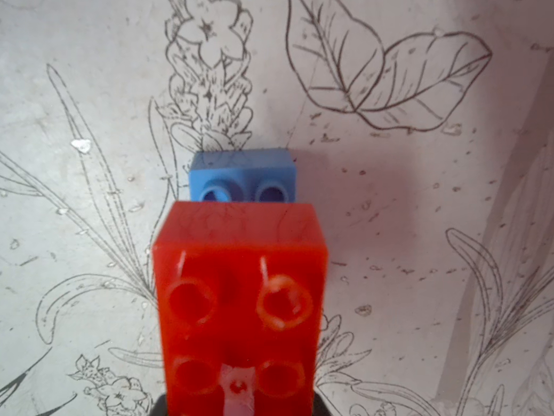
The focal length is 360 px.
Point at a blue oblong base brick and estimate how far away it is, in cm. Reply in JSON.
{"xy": [242, 175], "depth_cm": 10.6}
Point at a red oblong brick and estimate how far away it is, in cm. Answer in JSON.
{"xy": [240, 319], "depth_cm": 6.7}
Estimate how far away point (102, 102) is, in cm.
11.6
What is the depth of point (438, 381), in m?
0.160
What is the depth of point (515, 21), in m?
0.108
